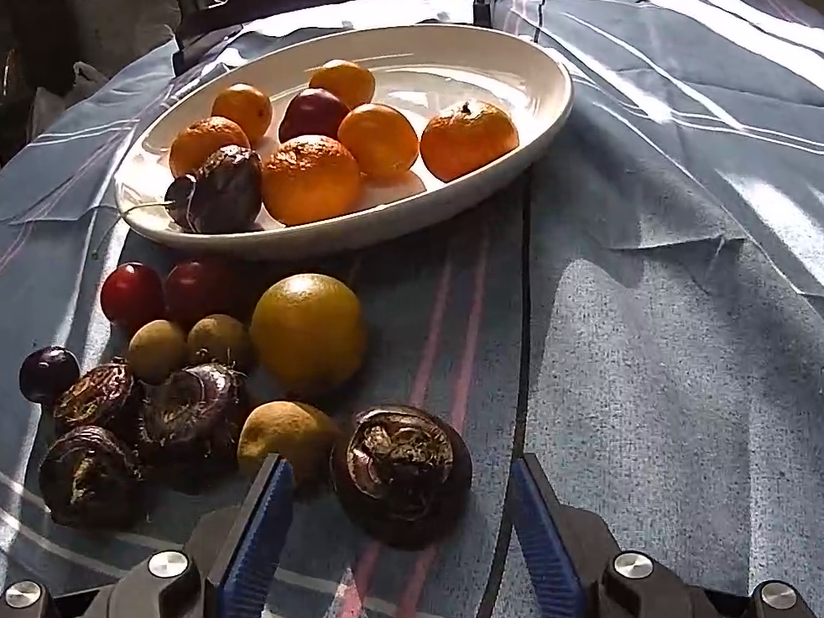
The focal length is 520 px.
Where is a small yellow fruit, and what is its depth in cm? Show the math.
Location: (285, 428)
Opposite edges: (242, 431), (330, 451)
Size in the image = √((330 − 242)² + (451 − 431)²) = 90 px
Physical size ≈ 2.6 cm
Depth = focal length × physical size / size in the image = 520 × 2.6 / 90 = 15.0 cm
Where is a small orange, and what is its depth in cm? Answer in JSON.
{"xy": [309, 178], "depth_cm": 20.5}
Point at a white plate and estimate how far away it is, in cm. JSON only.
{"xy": [430, 68], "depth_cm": 32.0}
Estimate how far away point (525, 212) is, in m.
0.20
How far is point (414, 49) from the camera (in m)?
0.33
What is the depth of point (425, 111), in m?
0.29
